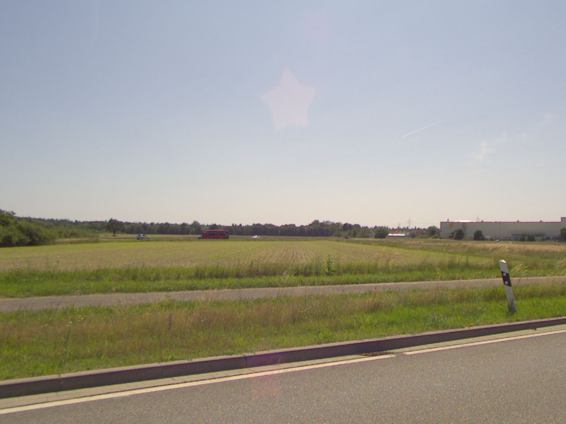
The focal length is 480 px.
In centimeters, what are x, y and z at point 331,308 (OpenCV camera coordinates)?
(90, 171, 887)

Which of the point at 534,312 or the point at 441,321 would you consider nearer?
the point at 441,321

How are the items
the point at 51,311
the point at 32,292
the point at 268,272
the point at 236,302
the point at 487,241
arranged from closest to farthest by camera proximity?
the point at 51,311, the point at 236,302, the point at 32,292, the point at 268,272, the point at 487,241

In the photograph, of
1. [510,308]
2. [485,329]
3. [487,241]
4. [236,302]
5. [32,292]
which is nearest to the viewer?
[485,329]

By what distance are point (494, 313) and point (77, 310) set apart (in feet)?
25.3

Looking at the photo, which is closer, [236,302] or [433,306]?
[433,306]

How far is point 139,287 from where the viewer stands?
12.4 meters

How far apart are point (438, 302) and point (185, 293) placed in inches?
236

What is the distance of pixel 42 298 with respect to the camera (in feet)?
35.9

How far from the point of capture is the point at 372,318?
27.0 feet

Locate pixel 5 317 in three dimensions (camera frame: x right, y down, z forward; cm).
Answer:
(-478, 175, 845)

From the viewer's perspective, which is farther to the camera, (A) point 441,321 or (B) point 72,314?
(B) point 72,314

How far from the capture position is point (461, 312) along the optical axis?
8.94m

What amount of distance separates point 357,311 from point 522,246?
40.3 m

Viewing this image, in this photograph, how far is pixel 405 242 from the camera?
76445 mm

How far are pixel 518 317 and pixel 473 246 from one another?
4339cm

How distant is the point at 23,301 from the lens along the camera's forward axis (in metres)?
10.4

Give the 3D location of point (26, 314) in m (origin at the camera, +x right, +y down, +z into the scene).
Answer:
(-4.52, 1.74, 8.63)

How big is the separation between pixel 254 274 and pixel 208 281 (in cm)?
195

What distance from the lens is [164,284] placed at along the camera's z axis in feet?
42.6

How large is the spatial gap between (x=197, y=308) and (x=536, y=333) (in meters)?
5.51

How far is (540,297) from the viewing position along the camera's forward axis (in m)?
10.7

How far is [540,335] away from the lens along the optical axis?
7.47 metres
